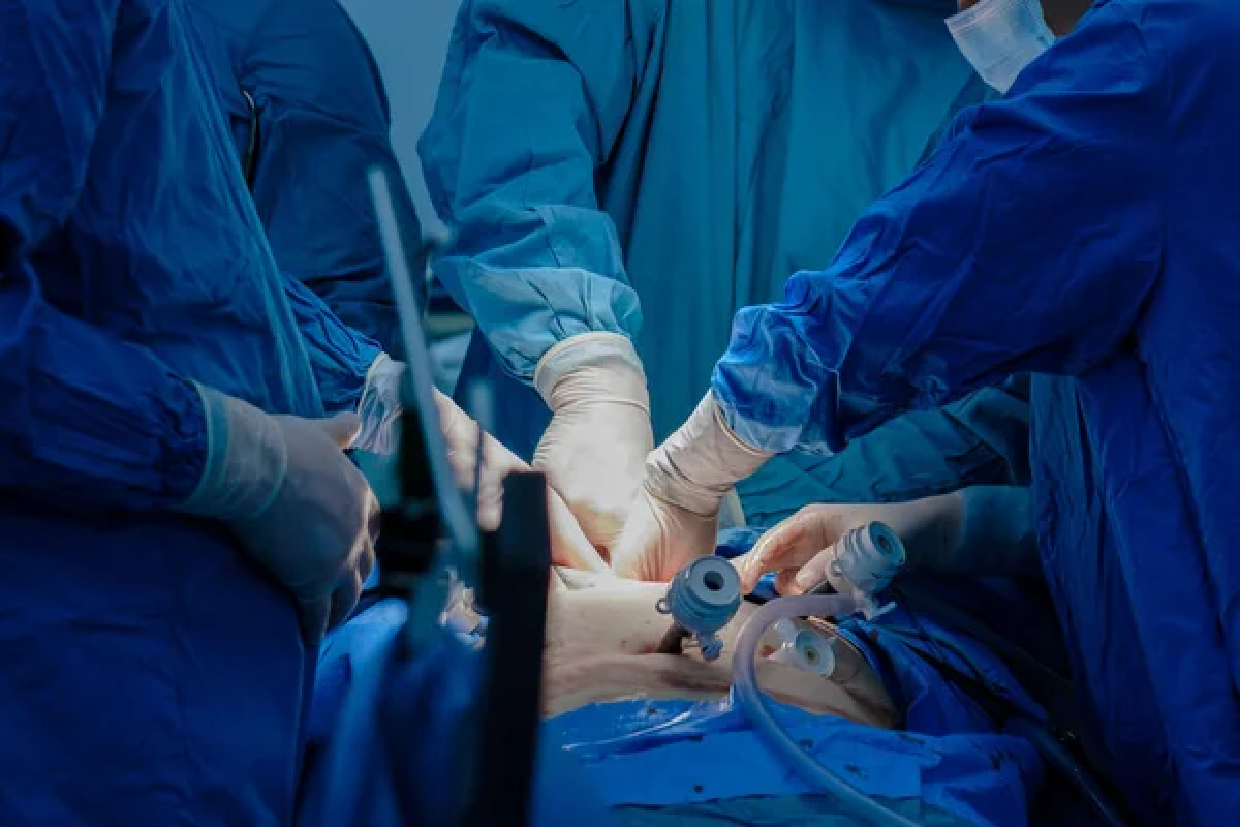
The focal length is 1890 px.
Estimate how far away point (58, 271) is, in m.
1.01
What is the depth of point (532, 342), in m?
1.62
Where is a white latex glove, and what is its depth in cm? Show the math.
Location: (918, 528)
Endpoints: (732, 561), (1034, 528)
Apparent span = √((1034 − 732)² + (561 − 528)²) = 304 px
True span ≈ 24.0 cm
Distance = focal length × true span / apparent span = 1890 × 24.0 / 304 = 149.2 cm
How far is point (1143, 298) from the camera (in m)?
1.17
